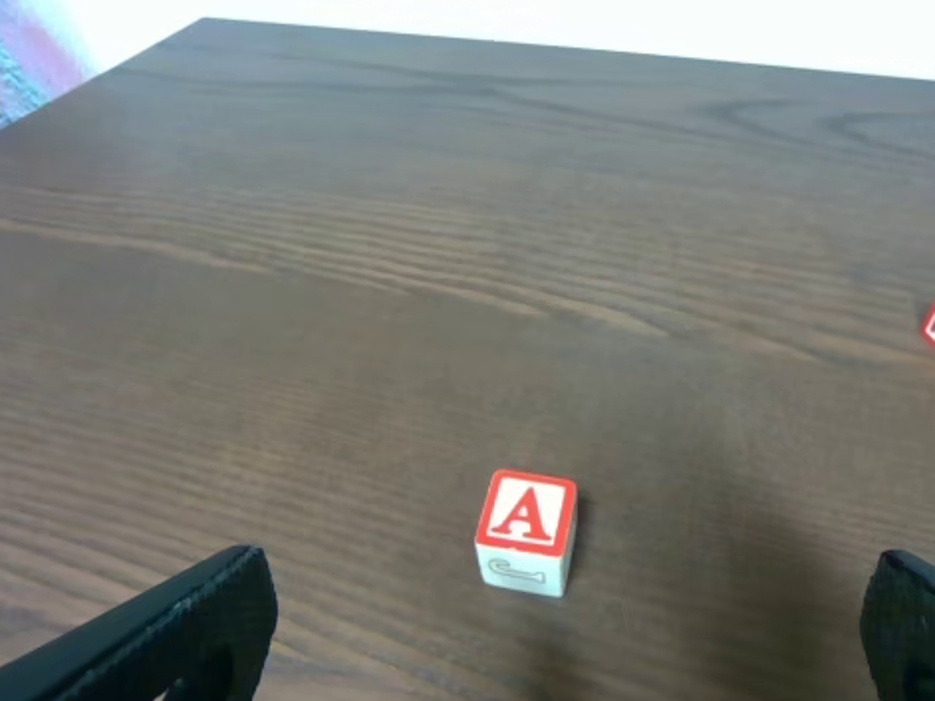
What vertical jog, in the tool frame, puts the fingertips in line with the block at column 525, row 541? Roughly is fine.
Move 3 in down.

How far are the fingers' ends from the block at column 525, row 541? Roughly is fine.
5 in, roughly.

